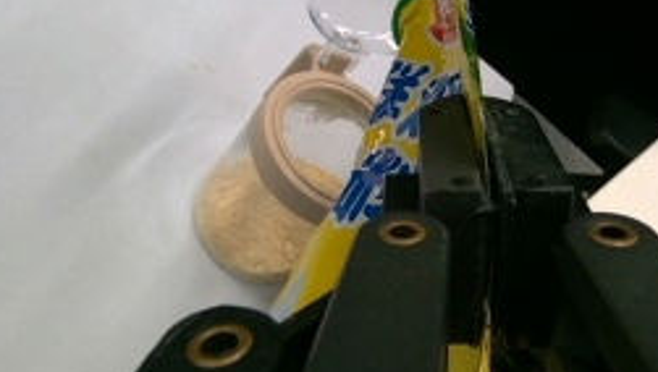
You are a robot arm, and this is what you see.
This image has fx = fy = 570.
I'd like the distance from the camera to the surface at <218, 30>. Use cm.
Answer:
Roughly 39.6 cm from the viewpoint.
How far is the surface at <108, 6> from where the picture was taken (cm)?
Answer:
Around 36.1 cm.
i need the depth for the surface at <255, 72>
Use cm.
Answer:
About 39.6 cm.
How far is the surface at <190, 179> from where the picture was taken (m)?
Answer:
It's about 0.337 m away.
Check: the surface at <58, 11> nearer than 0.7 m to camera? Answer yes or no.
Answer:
Yes.
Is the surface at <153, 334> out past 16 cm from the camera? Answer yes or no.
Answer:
Yes.
